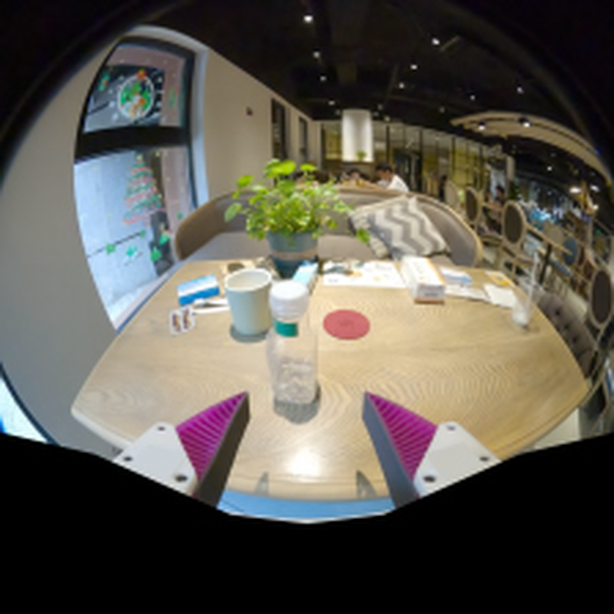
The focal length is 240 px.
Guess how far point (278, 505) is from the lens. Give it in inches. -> 7.4in.
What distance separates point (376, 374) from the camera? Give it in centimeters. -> 34.6cm.
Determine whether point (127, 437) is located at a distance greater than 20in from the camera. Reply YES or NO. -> NO.
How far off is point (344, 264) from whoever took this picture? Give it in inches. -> 26.7in.
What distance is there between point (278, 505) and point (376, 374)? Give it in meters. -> 0.238m.
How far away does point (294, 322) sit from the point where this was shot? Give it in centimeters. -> 24.6cm.
